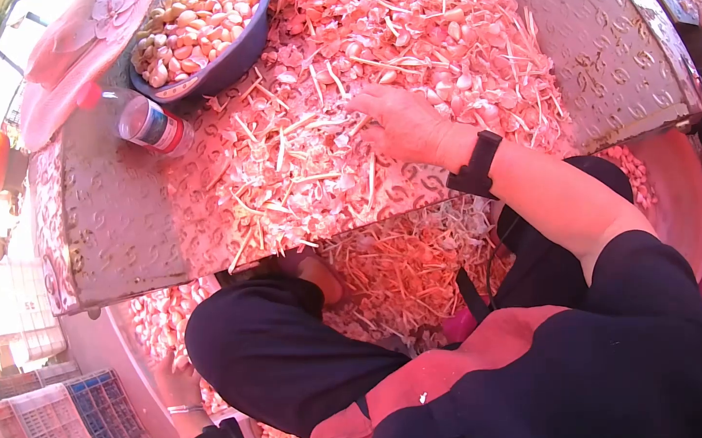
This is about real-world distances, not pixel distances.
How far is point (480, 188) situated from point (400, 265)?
396mm

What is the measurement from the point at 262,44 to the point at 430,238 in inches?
20.20

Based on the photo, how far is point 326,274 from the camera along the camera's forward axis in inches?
27.37

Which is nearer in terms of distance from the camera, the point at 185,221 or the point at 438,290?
the point at 185,221

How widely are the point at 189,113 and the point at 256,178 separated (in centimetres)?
21.7

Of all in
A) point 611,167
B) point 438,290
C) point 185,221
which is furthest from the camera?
point 438,290

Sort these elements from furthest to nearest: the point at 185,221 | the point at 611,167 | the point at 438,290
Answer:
the point at 438,290
the point at 185,221
the point at 611,167

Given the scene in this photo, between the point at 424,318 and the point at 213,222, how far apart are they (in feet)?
1.71

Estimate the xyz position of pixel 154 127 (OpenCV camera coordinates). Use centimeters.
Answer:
(-27.4, -12.7, 33.6)

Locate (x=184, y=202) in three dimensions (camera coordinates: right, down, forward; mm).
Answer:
(-272, -28, 432)

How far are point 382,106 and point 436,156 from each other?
77mm

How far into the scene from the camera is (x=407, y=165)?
1.268ft

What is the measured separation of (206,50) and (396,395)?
495 millimetres

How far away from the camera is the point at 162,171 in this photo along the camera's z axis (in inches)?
17.20

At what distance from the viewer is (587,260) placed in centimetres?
22.4

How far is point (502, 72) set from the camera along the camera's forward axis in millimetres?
344

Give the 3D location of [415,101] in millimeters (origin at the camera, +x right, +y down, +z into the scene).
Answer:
(67, -126, 298)

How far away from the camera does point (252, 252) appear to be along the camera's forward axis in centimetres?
41.0

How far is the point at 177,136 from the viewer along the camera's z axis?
392 mm

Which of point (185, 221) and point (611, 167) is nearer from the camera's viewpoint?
point (611, 167)

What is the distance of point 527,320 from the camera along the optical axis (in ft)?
0.75

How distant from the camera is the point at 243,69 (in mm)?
415
